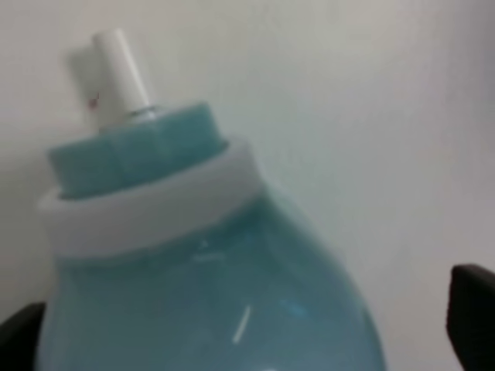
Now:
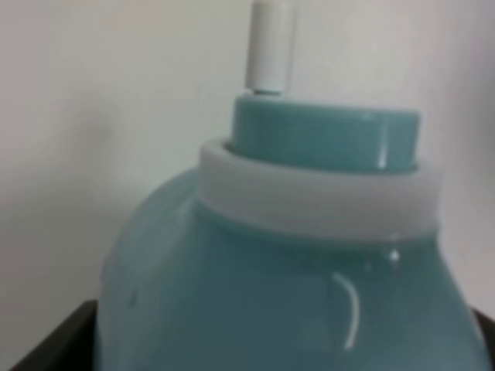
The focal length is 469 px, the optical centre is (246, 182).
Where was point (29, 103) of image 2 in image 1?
out of view
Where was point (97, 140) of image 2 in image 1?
out of view
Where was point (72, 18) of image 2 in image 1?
out of view
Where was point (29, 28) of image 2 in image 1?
out of view
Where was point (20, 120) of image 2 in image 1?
out of view
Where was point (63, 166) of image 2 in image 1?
out of view
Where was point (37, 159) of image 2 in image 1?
out of view
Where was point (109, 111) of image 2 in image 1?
out of view
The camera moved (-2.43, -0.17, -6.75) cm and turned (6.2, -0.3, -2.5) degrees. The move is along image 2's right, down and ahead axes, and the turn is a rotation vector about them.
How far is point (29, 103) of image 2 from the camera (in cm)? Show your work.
Match in image 1: out of view, so can't triangulate
Depth ≈ 15.8 cm
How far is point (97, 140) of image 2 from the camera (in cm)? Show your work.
Match in image 1: out of view, so can't triangulate
Depth ≈ 16.2 cm
